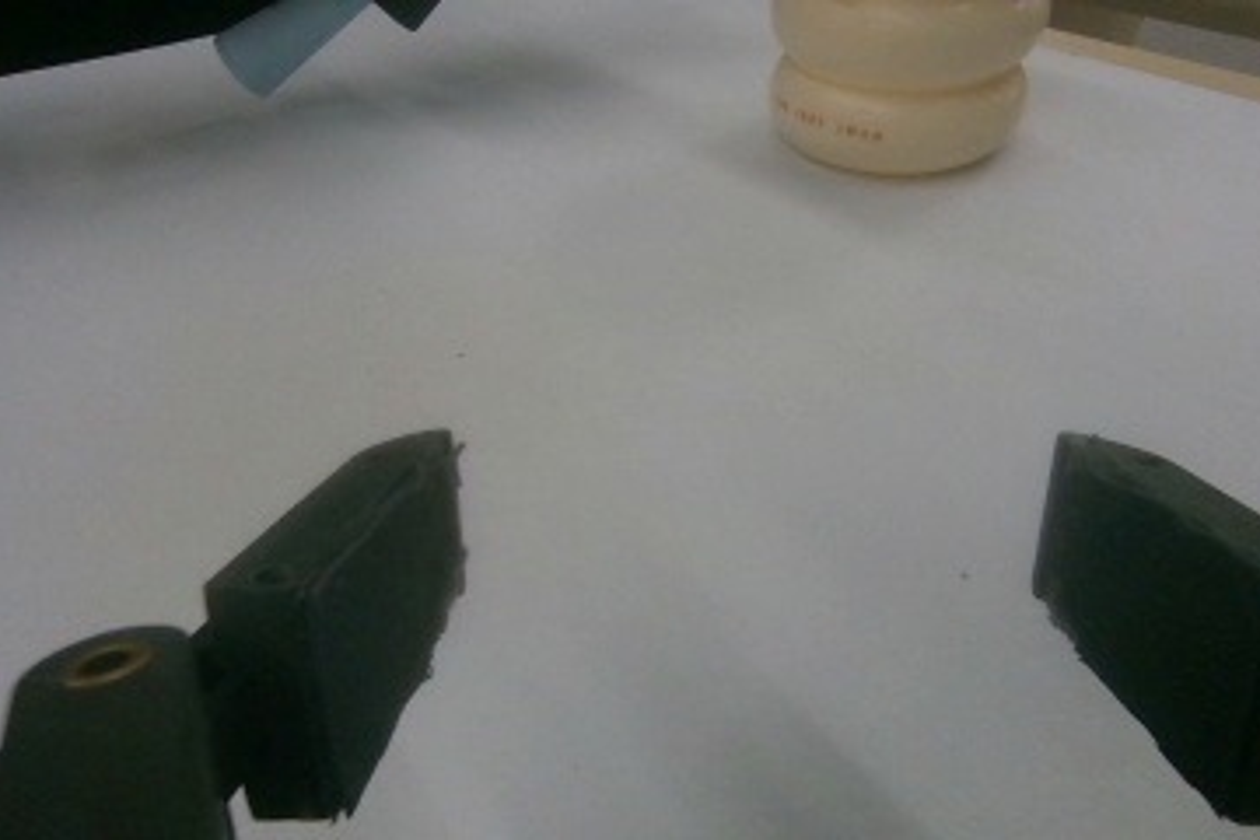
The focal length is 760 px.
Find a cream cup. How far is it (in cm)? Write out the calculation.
Location: (904, 89)
Edges: (771, 89), (1023, 89)
Size in the image = 1023 − 771 = 252 px
True size ≈ 9.6 cm
Distance = focal length × true size / size in the image = 760 × 9.6 / 252 = 29.0 cm
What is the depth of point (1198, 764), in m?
0.074
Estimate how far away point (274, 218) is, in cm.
29.8
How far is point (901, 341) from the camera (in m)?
0.229
